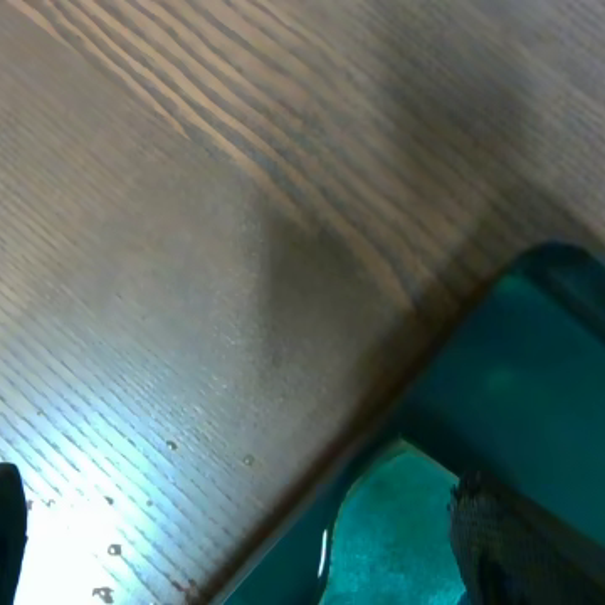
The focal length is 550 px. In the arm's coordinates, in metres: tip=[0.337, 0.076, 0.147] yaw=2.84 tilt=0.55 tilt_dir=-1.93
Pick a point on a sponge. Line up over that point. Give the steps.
Sponge: at (395, 530)
Where the gripper would land: (223, 409)
Error right in the picture ≈ 0.071 m
Error up in the picture ≈ -0.045 m
Picture right, in the arm's axes = (cos(yaw), sin(yaw)) = (cos(2.84), sin(2.84)) = (-0.955, 0.297)
Picture up, in the arm's axes = (-sin(yaw), cos(yaw)) = (-0.297, -0.955)
Move = error right · picture right + error up · picture up = 0.071 · (-0.955, 0.297) + (-0.045) · (-0.297, -0.955) = (-0.054, 0.064) m
Goal = tip + move = (0.337, 0.076) + (-0.054, 0.064) = (0.283, 0.140) m
Distance to move = √((-0.054)² + 0.064²) = 0.084 m
Lined up before the move (within 0.02 m)? 0.084 ≥ 0.02, so no
